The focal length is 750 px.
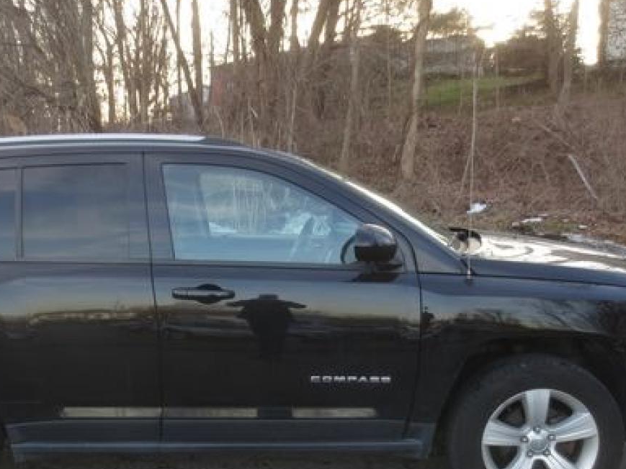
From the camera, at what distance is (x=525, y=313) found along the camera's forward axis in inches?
142

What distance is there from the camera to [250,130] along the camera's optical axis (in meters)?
11.3

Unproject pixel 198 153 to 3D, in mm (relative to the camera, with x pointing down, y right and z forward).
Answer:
(-405, -574, 3750)

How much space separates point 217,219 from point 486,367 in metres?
1.50

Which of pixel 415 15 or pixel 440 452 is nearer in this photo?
pixel 440 452

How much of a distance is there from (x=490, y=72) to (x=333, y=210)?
889 inches

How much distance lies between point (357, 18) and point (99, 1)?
4796 mm

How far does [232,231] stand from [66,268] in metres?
0.83

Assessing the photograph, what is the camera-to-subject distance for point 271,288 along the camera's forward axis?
11.6ft

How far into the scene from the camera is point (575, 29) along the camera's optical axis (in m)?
21.9

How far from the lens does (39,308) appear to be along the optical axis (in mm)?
3452

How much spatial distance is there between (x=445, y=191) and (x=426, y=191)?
436 millimetres

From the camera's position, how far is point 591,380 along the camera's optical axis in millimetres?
3636

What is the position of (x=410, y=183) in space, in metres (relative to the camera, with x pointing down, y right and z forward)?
(-0.96, 1.84, 14.79)

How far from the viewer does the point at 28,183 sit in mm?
3653

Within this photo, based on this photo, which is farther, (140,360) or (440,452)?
(440,452)

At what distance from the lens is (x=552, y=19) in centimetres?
2383

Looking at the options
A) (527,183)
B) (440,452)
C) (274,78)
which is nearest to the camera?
(440,452)

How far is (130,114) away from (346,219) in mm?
9089

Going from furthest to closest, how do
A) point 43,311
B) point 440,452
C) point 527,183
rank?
point 527,183 > point 440,452 > point 43,311

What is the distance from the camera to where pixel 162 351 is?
349cm

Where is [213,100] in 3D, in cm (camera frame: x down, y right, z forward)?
(-208, -155, 1171)

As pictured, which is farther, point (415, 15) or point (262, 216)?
point (415, 15)
